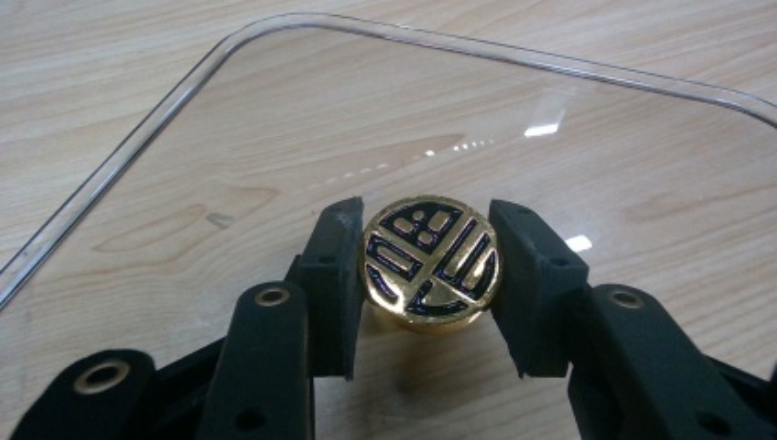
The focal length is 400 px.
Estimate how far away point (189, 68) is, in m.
0.18
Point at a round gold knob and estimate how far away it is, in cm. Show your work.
Position in the image: (431, 263)
Edges: (363, 264), (503, 264)
Span in pixels = 503 - 363 = 140 px
Physical span: about 2.6 cm
Distance from the camera = focal length * physical span / span in pixels = 400 * 2.6 / 140 = 7.4 cm
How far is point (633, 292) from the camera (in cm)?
7.0
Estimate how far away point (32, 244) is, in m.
0.13
